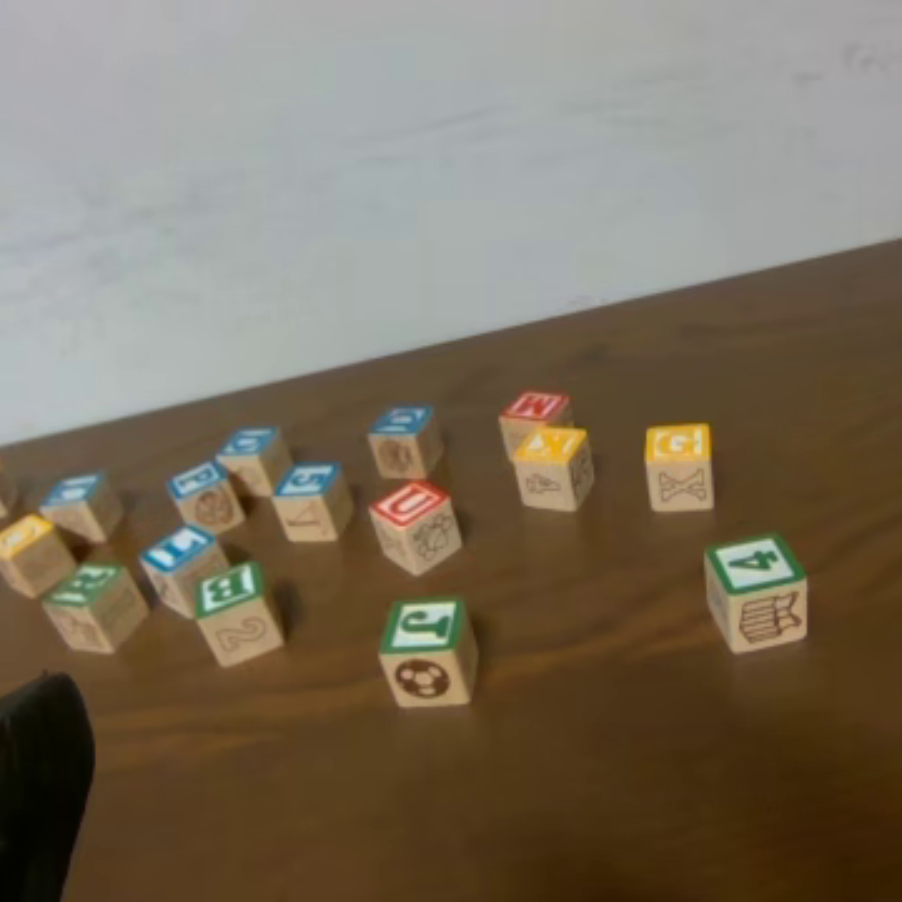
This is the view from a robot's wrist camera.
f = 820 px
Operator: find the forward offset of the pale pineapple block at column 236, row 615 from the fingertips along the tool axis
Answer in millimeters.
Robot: About 221 millimeters along the axis.
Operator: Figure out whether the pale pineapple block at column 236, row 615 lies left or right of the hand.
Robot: My answer: left.
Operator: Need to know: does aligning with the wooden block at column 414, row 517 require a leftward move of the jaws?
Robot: Yes
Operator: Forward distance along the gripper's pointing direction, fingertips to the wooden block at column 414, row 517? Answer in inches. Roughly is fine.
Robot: 10 inches along the approach axis.
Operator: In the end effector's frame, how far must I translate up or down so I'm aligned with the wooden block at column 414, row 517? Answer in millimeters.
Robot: Move 118 millimeters down.
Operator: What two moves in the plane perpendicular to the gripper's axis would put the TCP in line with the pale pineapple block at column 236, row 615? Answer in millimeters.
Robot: Move 112 millimeters left and 144 millimeters down.
